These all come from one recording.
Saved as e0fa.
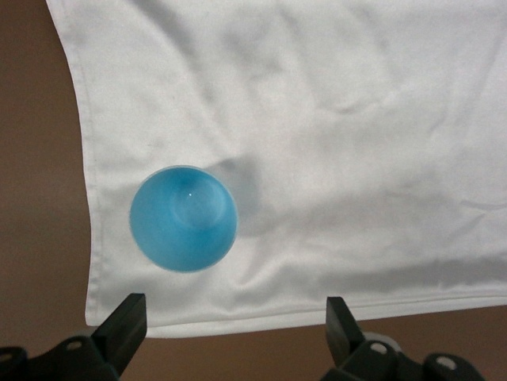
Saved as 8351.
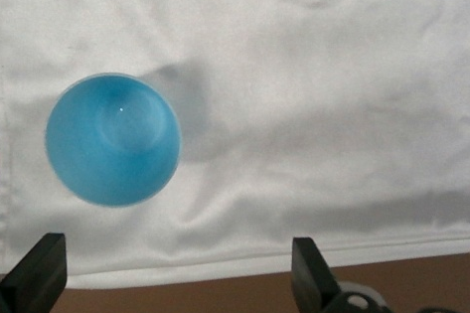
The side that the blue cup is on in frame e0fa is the left.
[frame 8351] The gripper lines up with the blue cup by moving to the left.
